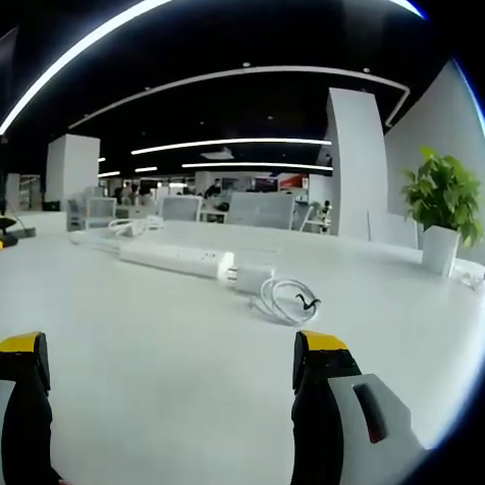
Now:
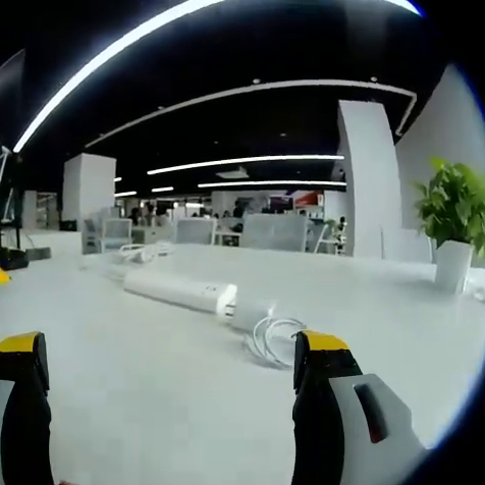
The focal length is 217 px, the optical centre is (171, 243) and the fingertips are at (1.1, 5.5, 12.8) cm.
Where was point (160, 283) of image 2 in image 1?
[156, 253]
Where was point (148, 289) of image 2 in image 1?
[145, 258]
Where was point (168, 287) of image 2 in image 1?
[165, 256]
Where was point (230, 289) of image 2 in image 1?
[228, 257]
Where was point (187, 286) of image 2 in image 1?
[186, 254]
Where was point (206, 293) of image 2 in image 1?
[206, 260]
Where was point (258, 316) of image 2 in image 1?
[260, 279]
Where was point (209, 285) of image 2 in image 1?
[208, 252]
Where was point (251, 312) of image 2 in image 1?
[252, 276]
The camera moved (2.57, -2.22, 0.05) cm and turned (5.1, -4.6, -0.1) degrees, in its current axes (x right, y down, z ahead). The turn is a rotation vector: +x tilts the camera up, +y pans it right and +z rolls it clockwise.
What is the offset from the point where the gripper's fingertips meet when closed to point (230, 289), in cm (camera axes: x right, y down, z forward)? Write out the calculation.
Match in image 1: (228, 257)
Lens distortion: too large to triangulate
Depth by eye ~ 34.3 cm
Right of the camera ~ 9.9 cm
Down from the camera ~ 7.7 cm
From the fingertips = (right, down, depth) - fingertips = (9.9, 7.7, 34.3) - (1.1, 5.5, 12.8) = (8.8, 2.2, 21.5) cm
Is that point where the fingertips would close? no
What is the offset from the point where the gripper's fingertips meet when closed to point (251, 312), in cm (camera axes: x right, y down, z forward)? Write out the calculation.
Match in image 1: (252, 276)
Lens distortion: small
Corrected for the turn = (252, 276) rotated by (-5.1, 4.6, 0.1) degrees = (274, 298)
Disparity in x = 274 - 251 = 23 px
Pixels from centre = 274 - 171 = 103 px
Depth = (focal length * move right - pixels from centre * move ahead) / disparity = (217 * 2.57 - 103 * 0.05) / 23 = (557.69 - 5.15) / 23 = 552.54 / 23 = 24.0 cm
Right of the camera ~ 9.7 cm
Down from the camera ~ 8.4 cm
From the fingertips = (right, down, depth) - fingertips = (9.7, 8.4, 24.0) - (1.1, 5.5, 12.8) = (8.6, 2.9, 11.2) cm
Is that point where the fingertips would close? no
